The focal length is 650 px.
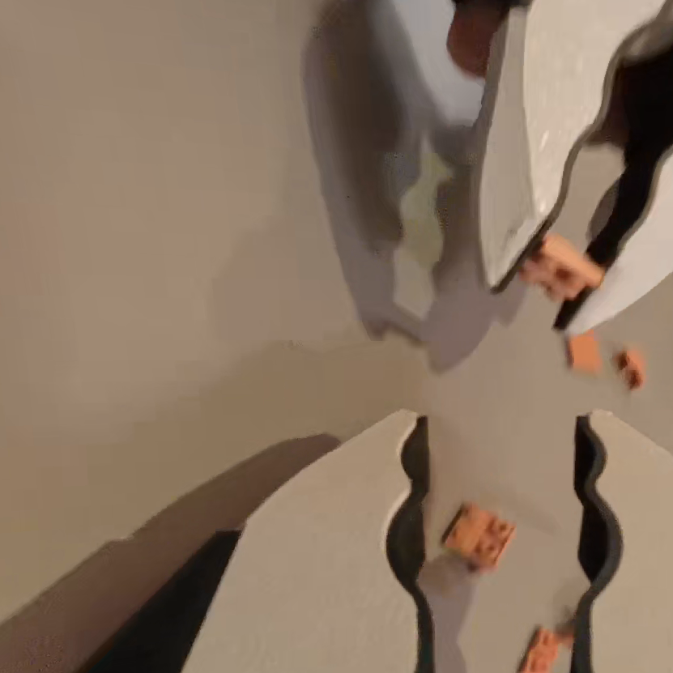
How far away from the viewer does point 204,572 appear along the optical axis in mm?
88

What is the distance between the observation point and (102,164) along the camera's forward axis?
183 mm

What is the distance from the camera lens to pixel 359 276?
204 mm

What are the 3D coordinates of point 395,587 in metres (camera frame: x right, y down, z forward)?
(0.008, 0.032, 0.080)

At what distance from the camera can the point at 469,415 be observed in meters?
0.20

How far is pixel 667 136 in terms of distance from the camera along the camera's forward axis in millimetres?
154

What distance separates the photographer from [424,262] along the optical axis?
220 mm

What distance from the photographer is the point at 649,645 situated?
64 millimetres

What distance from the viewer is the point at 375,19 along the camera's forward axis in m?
0.26

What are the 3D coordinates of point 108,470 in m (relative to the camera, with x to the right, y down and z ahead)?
(-0.044, 0.030, 0.148)

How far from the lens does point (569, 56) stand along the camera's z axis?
14.5 centimetres
